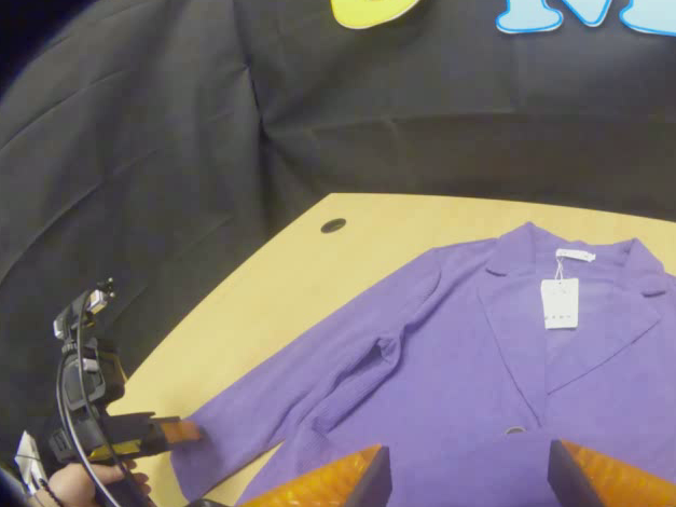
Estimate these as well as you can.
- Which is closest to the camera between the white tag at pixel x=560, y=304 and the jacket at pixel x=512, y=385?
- The jacket.
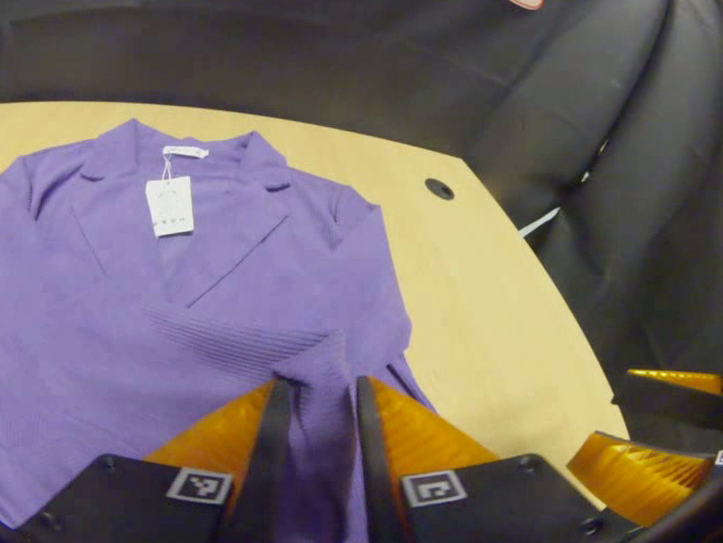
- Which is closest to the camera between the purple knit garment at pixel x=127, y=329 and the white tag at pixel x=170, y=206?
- The purple knit garment.
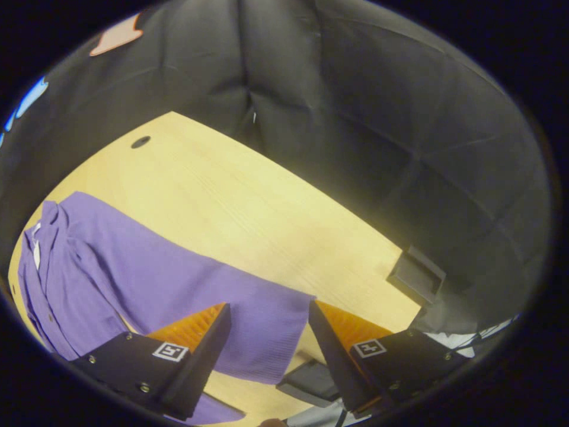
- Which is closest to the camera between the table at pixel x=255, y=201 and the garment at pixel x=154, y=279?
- The garment.
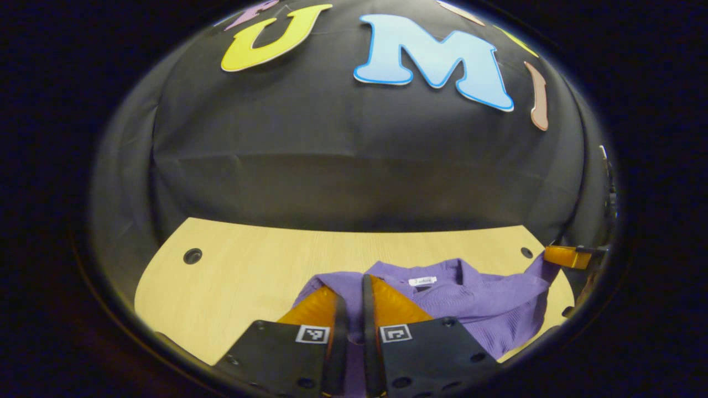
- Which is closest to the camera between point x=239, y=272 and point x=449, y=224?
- Point x=239, y=272.
